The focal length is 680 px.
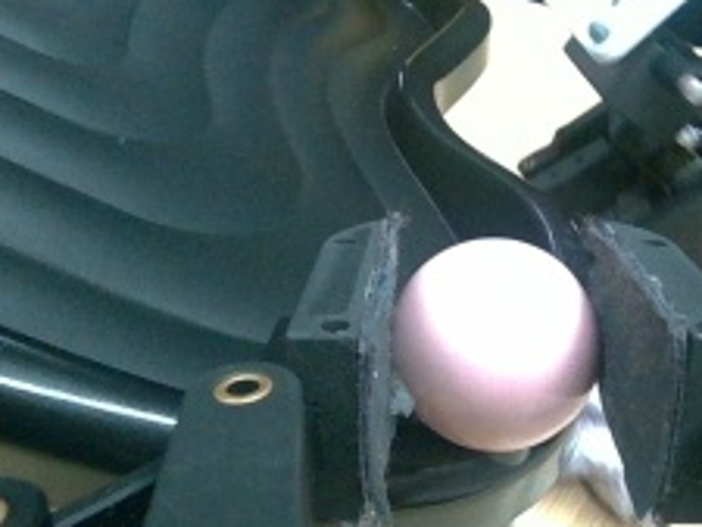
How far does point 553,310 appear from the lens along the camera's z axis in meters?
0.09

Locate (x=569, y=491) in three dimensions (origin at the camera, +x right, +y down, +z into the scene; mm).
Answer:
(74, 77, 222)

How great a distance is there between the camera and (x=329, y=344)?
0.07 meters

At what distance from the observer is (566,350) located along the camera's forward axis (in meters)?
0.09

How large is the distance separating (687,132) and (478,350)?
0.433 ft

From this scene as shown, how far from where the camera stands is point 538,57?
1.635 feet

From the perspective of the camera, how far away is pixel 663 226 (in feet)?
0.61

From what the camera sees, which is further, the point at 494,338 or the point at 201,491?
the point at 494,338

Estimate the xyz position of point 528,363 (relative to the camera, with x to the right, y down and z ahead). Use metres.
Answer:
(0.023, 0.013, 0.086)

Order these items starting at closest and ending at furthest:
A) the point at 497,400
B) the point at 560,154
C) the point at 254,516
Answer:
the point at 254,516, the point at 497,400, the point at 560,154

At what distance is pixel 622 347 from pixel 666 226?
0.12 metres

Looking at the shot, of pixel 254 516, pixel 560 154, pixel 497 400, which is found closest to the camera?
pixel 254 516

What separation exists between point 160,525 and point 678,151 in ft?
0.58

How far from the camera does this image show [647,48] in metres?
0.17

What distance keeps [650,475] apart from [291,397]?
0.138 ft

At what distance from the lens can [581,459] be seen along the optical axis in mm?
227

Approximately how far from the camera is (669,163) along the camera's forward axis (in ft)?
0.62

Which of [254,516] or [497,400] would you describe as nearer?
[254,516]

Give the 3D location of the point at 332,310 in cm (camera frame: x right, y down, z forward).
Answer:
(-0.2, 0.6, 8.1)

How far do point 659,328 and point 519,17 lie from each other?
0.55 metres

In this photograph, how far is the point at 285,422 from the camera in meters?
0.07

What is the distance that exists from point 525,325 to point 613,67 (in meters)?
0.11
